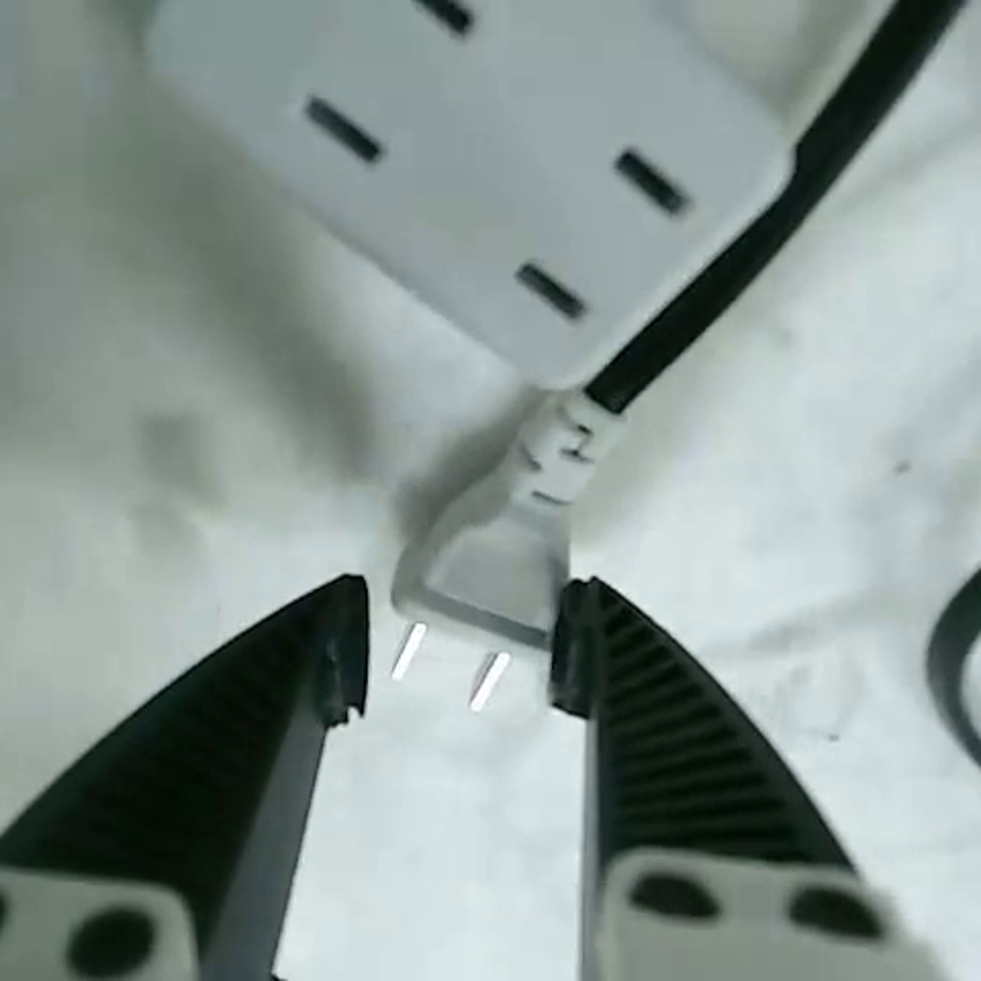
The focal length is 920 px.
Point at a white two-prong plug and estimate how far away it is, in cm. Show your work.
Position in the image: (485, 577)
Edge pixels: (435, 522), (570, 564)
Size in pixels = sqrt((570 - 435)^2 + (564 - 522)^2) = 141 px
Actual size ≈ 1.9 cm
Depth = focal length * actual size / size in pixels = 920 * 1.9 / 141 = 12.4 cm
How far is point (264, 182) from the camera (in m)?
0.099
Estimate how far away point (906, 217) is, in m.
0.093
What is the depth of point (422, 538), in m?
0.130
